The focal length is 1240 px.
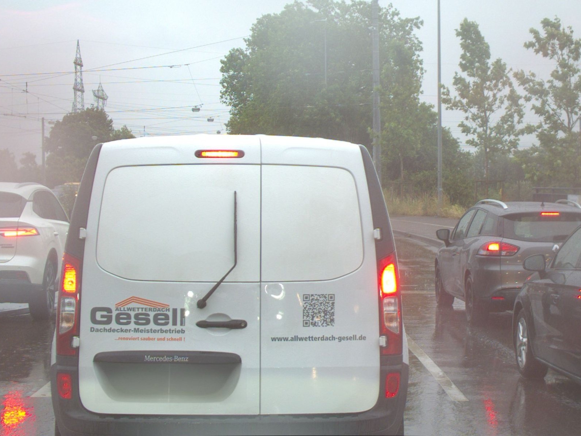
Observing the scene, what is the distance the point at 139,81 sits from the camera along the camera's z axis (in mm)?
5802

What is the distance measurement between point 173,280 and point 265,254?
1.45ft

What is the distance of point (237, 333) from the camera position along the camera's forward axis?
5750mm

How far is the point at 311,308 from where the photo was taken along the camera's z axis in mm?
5779

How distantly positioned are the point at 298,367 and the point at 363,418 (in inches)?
15.5

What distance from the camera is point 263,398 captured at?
5733 mm

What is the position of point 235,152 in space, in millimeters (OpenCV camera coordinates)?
(-257, -304, 5870)

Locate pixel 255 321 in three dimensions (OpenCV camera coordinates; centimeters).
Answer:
(-16, 48, 577)

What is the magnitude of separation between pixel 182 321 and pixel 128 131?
2.97 feet

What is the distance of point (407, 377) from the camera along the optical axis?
19.1 ft

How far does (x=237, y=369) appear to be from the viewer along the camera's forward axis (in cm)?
576

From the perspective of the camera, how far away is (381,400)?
583 cm

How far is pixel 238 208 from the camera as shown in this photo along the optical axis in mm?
5795

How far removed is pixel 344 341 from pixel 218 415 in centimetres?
67

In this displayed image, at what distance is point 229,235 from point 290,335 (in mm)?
539

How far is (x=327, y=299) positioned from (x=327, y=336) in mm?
168

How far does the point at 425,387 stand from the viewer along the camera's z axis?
5.85m

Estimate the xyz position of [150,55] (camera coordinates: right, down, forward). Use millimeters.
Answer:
(-653, -751, 5793)
